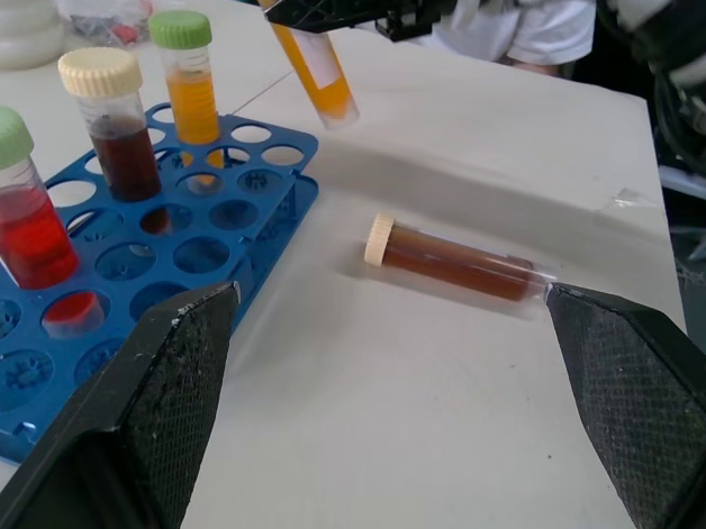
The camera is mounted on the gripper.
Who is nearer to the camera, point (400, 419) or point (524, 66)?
point (400, 419)

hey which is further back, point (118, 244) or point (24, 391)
point (118, 244)

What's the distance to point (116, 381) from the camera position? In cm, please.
around 6.0 centimeters

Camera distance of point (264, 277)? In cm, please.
around 27.4 centimeters

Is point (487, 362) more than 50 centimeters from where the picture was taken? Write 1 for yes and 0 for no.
0

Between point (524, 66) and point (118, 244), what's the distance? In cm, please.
around 79.9 centimeters

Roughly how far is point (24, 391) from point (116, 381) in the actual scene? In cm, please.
around 16.8 centimeters

